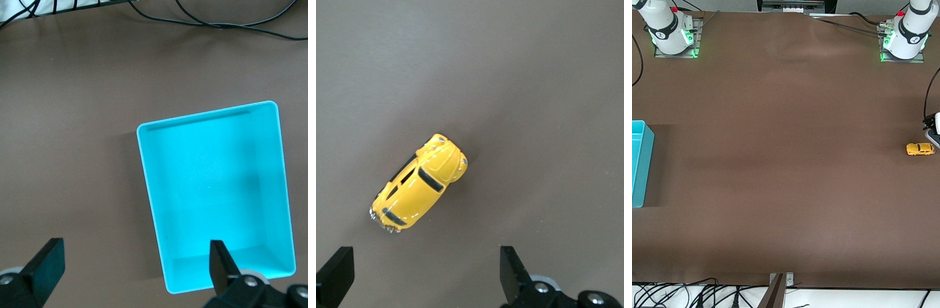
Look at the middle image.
**What's the forward offset of the yellow beetle car at (419, 184) from the fingertips along the tool axis in centimetres? Return JSON.**
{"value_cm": 6.2}

**What side-to-side motion aligns the claw with the yellow beetle car at (419, 184) in centimetres? Return JSON. Use signs: + is right.**
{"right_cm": -1.1}

**Vertically, in the gripper's view, how far is the yellow beetle car at (419, 184) from the jaws' center line in centimetres? Return JSON. Positive means down.**
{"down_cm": -3.2}

